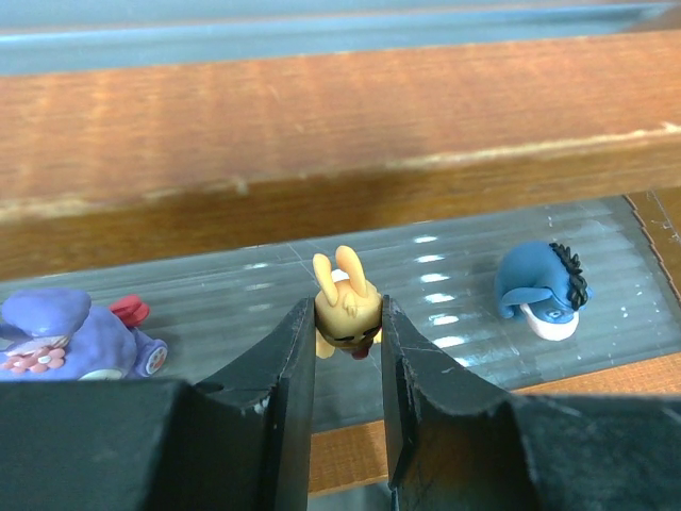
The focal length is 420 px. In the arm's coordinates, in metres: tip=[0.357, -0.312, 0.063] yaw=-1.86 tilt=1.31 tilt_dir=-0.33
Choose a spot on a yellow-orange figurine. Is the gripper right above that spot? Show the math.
Yellow-orange figurine: at (348, 303)
Where the gripper would land: (348, 309)
Error right in the picture ~ -0.002 m
Error up in the picture ~ -0.004 m
Picture right, in the arm's axes = (cos(yaw), sin(yaw)) = (cos(-1.86), sin(-1.86)) = (-0.285, -0.958)
Picture up, in the arm's axes = (-sin(yaw), cos(yaw)) = (0.958, -0.285)
Move = error right * picture right + error up * picture up = -0.002 * (-0.285, -0.958) + (-0.004) * (0.958, -0.285) = (-0.003, 0.003) m
Target = tip + move = (0.357, -0.312) + (-0.003, 0.003) = (0.354, -0.309) m
Length of the move = sqrt((-0.003)**2 + 0.003**2) = 0.004 m
Lined up (within 0.02 m)? 0.004 < 0.02, so yes
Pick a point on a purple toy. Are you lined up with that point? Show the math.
Purple toy: at (40, 330)
Where the gripper would land: (348, 309)
Error right in the picture ~ -0.070 m
Error up in the picture ~ -0.023 m
Picture right, in the arm's axes = (cos(yaw), sin(yaw)) = (cos(-1.86), sin(-1.86)) = (-0.285, -0.958)
Picture up, in the arm's axes = (-sin(yaw), cos(yaw)) = (0.958, -0.285)
Move = error right * picture right + error up * picture up = -0.070 * (-0.285, -0.958) + (-0.023) * (0.958, -0.285) = (-0.002, 0.074) m
Target = tip + move = (0.357, -0.312) + (-0.002, 0.074) = (0.355, -0.238) m
Length of the move = sqrt((-0.002)**2 + 0.074**2) = 0.074 m
Lined up (within 0.02 m)? 0.074 >= 0.02, so no
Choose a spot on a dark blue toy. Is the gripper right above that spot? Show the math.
Dark blue toy: at (543, 287)
Where the gripper would land: (348, 309)
Error right in the picture ~ 0.073 m
Error up in the picture ~ 0.010 m
Picture right, in the arm's axes = (cos(yaw), sin(yaw)) = (cos(-1.86), sin(-1.86)) = (-0.285, -0.958)
Picture up, in the arm's axes = (-sin(yaw), cos(yaw)) = (0.958, -0.285)
Move = error right * picture right + error up * picture up = 0.073 * (-0.285, -0.958) + 0.010 * (0.958, -0.285) = (-0.011, -0.073) m
Target = tip + move = (0.357, -0.312) + (-0.011, -0.073) = (0.346, -0.385) m
Length of the move = sqrt((-0.011)**2 + (-0.073)**2) = 0.074 m
Lined up (within 0.02 m)? 0.074 >= 0.02, so no
